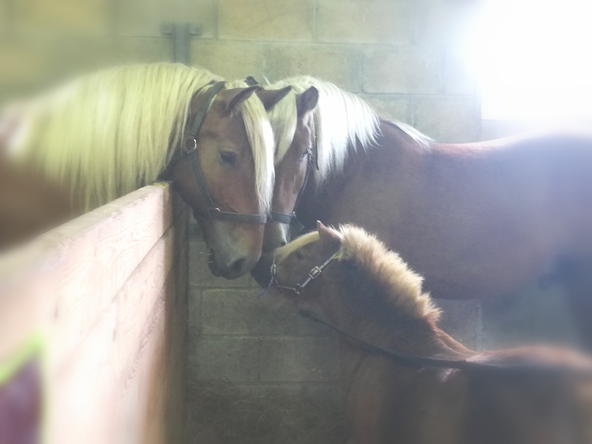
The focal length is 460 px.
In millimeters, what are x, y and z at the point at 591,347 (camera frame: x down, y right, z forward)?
(457, 1078, 1690)

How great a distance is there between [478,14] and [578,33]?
55 cm

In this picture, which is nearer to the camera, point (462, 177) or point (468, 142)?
point (462, 177)

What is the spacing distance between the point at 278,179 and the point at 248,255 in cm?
30

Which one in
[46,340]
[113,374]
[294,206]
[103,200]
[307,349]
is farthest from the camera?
[307,349]

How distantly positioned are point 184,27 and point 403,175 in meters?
1.11

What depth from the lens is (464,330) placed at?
213 centimetres

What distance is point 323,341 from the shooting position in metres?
2.10

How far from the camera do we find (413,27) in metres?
2.11

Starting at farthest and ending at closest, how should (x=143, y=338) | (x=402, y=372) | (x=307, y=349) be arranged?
1. (x=307, y=349)
2. (x=402, y=372)
3. (x=143, y=338)

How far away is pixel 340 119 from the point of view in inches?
67.4

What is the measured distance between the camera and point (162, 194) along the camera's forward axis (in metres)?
1.14

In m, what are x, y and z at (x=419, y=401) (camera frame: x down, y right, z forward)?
(0.41, 0.28, 1.05)

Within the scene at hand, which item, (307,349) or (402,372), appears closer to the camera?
(402,372)

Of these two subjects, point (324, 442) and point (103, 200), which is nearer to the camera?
point (103, 200)

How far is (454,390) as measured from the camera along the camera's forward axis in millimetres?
1012

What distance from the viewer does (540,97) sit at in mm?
2242

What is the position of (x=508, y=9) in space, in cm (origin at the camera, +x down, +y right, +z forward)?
(-100, 99, 217)

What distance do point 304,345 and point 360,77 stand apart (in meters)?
1.25

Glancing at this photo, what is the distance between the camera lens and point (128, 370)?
68 centimetres

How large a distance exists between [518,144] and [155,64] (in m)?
1.41

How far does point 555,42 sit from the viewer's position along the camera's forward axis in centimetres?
224

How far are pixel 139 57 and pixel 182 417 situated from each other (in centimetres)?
147
